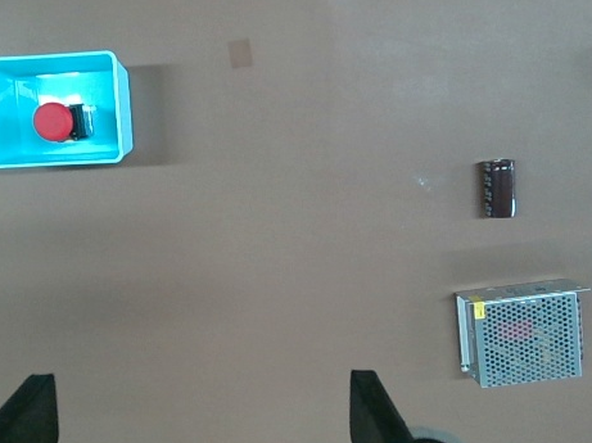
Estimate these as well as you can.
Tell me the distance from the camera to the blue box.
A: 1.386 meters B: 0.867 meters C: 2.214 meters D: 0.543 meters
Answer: D
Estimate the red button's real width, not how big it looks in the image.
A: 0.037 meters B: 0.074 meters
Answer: A
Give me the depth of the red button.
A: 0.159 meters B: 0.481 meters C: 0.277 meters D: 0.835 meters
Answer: B
